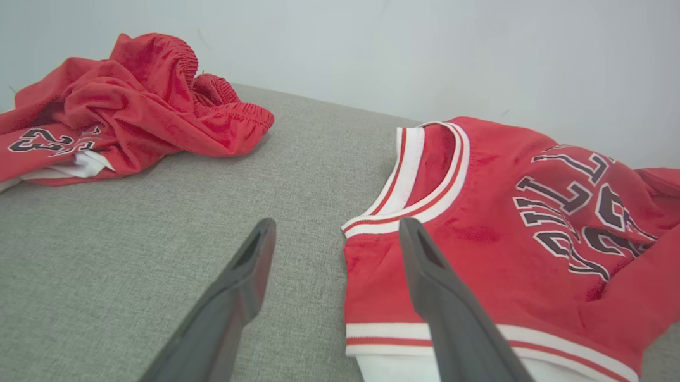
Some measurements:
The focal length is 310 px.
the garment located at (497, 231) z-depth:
23.2 centimetres
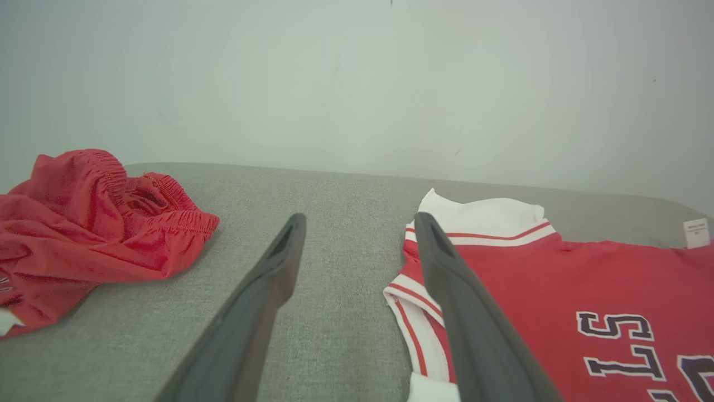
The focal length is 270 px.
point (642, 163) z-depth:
61.6 centimetres
